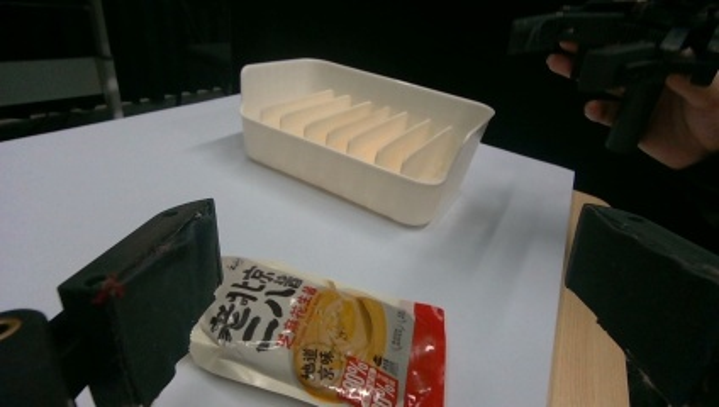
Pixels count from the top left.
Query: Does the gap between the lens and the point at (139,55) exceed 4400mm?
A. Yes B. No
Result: B.
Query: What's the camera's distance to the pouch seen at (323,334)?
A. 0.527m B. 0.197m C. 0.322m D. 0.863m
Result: B.
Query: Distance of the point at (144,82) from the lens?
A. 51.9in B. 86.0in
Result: B.
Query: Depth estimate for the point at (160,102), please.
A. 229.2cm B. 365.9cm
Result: A.
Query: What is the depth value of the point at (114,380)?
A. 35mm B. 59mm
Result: B.
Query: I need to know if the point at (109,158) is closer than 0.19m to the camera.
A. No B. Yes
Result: A.
